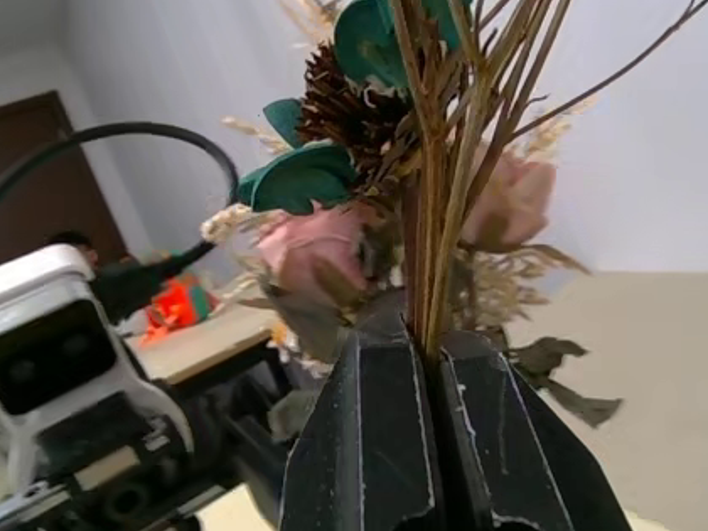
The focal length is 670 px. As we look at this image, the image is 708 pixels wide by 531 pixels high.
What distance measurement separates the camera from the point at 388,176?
4.05 inches

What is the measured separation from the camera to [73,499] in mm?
204

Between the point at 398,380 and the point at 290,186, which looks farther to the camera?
the point at 290,186

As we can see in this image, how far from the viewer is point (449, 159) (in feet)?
0.317

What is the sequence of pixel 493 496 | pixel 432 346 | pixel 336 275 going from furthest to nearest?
pixel 336 275
pixel 432 346
pixel 493 496

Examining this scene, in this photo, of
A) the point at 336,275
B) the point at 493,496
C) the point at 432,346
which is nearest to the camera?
the point at 493,496

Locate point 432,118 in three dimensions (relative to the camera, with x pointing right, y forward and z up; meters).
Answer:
(0.011, 0.094, 0.021)

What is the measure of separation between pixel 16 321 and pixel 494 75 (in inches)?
6.47

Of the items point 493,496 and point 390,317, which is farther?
point 390,317

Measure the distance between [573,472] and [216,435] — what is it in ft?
0.637

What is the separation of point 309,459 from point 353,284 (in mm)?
145

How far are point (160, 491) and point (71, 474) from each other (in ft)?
0.101

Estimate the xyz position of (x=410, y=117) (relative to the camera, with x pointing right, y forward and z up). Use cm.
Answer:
(0.8, 9.9, 2.2)

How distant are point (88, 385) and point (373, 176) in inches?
5.71

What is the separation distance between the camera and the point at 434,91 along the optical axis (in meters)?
0.094

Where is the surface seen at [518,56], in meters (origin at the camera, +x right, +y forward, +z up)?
(0.025, 0.101, 0.032)

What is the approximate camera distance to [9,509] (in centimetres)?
19.7

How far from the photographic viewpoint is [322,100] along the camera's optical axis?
10.7 centimetres

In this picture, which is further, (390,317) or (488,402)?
(390,317)

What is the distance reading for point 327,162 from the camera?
10.8cm

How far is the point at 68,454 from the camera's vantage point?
20.9 cm

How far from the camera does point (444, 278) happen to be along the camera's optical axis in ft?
0.305

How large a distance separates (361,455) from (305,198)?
5.7cm
